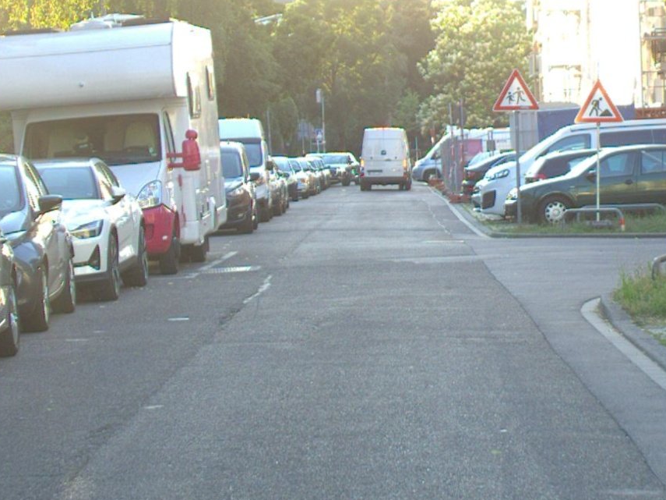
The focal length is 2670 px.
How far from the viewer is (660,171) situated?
47.8 metres

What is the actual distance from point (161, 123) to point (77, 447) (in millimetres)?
21222

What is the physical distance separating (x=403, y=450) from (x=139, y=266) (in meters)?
14.6

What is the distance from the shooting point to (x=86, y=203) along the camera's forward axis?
26799 millimetres

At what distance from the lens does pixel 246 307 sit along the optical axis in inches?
929

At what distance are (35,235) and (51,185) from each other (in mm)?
3414

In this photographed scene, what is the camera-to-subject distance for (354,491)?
11.3 m

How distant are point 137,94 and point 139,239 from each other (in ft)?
20.9

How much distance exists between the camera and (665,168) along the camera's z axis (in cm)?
4776

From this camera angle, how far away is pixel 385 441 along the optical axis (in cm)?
1319

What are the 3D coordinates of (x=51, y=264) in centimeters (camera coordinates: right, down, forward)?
(-237, 12, 2263)

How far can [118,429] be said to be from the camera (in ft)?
45.6

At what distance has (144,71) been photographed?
32.8 meters

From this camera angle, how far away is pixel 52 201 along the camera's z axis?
75.5 ft

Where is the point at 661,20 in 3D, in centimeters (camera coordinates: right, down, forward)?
(945, -653, 7634)

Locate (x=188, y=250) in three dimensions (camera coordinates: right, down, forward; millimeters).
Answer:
(-1767, -4, 32793)
